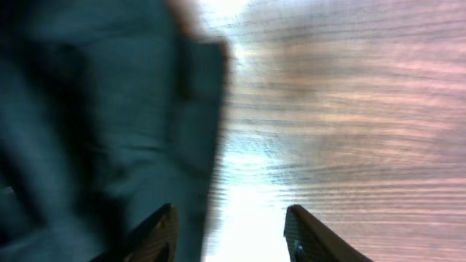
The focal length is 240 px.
Input: Tell me how far into the scene the black cloth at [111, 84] sits, measured from the camera.
Output: 15.2 cm
Input: Lining up with the black cloth — what's the left/right and up/down move for the gripper?
Output: 7.8 cm to the left, then 3.5 cm up
